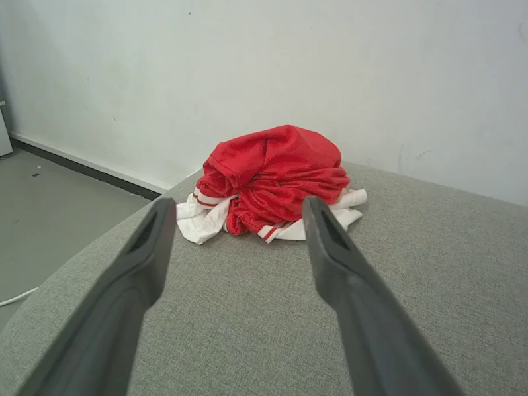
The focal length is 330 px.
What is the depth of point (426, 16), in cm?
54.9
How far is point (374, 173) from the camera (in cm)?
50.8
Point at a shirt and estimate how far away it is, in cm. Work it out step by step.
Pixel: (273, 177)
Endpoints: (193, 189), (349, 179)
Apparent size = sqrt((349 - 193)**2 + (189 - 179)**2) = 156 px
True size ~ 18.1 cm
Distance = focal length * true size / apparent size = 330 * 18.1 / 156 = 38.3 cm
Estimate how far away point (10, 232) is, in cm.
97.6
